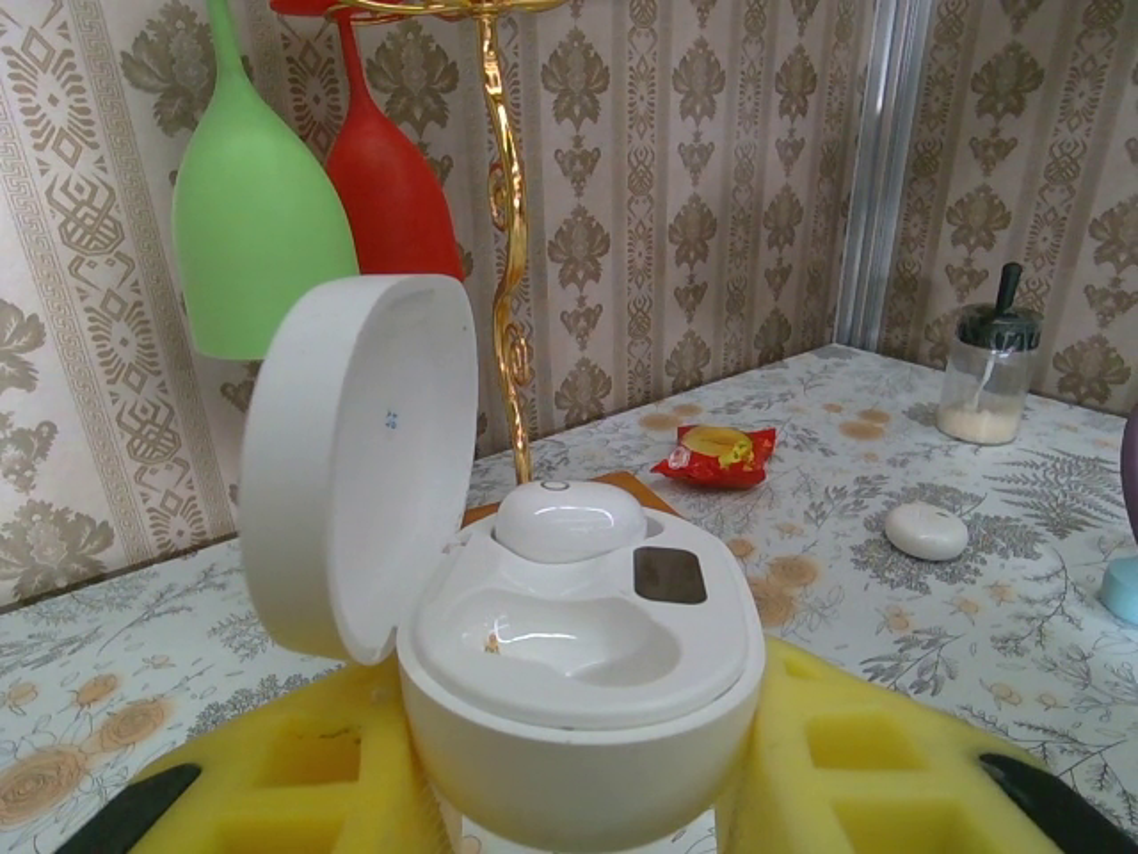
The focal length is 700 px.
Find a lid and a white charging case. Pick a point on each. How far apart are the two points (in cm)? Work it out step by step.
Lid: at (361, 426), depth ~ 8.0 cm
White charging case: at (582, 692), depth ~ 6.1 cm
Offset in the image plane ~ 3.4 cm
Depth offset = 8.0 - 6.1 = 1.9 cm
Straight-line distance = sqrt(offset in the image plane**2 + depth offset**2) = sqrt(3.4**2 + 1.9**2) = 3.9 cm
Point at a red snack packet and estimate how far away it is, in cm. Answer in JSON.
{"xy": [729, 458], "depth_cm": 52.8}
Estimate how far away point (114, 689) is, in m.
0.35
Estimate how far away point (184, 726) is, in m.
0.33
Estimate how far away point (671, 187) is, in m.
0.65
